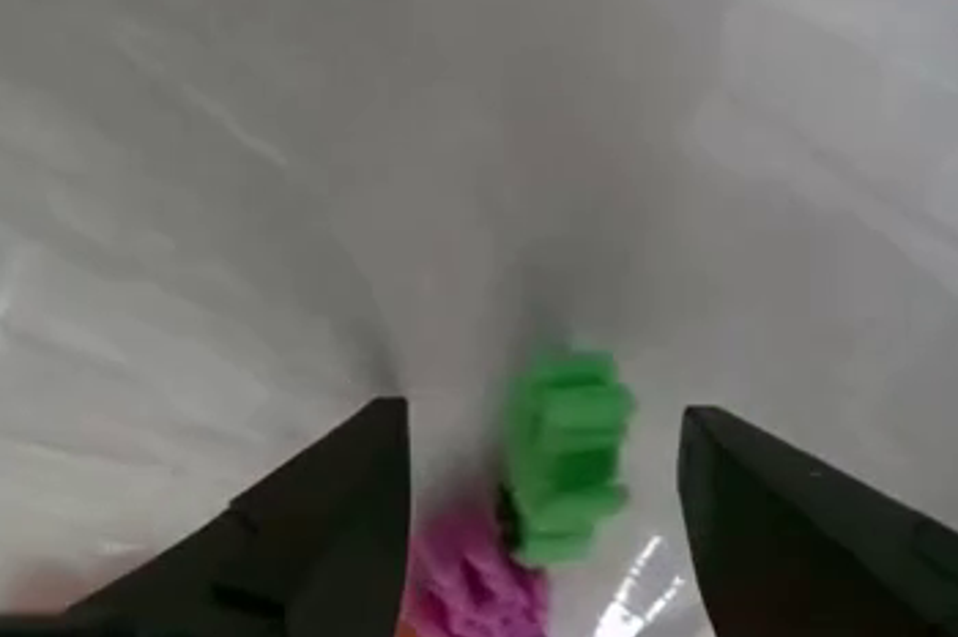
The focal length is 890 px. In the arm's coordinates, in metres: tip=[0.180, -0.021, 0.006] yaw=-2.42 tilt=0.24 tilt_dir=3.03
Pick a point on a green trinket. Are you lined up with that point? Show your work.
Green trinket: pixel (567, 449)
Spot straight below the gripper: (550, 438)
Error right in the picture ≈ 0.002 m
Error up in the picture ≈ -0.001 m
Picture right, in the arm's axes = (cos(yaw), sin(yaw)) = (cos(-2.42), sin(-2.42)) = (-0.751, -0.661)
Picture up, in the arm's axes = (-sin(yaw), cos(yaw)) = (0.661, -0.751)
Move = error right · picture right + error up · picture up = 0.002 · (-0.751, -0.661) + (-0.001) · (0.661, -0.751) = (-0.002, -0.001) m
New position = tip + move = (0.180, -0.021) + (-0.002, -0.001) = (0.178, -0.022) m
Distance to move = √((-0.002)² + (-0.001)²) = 0.002 m
Lined up (within 0.02 m)? 0.002 < 0.02, so yes
